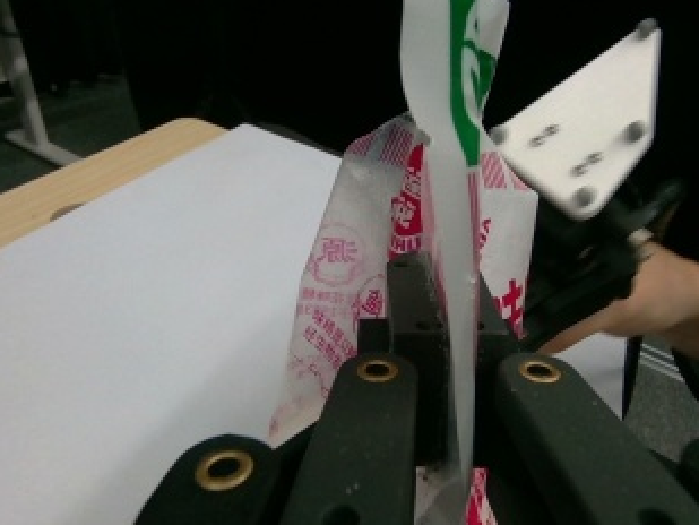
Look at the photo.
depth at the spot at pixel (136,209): 48.8cm
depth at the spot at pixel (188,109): 162.5cm
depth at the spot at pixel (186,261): 43.8cm
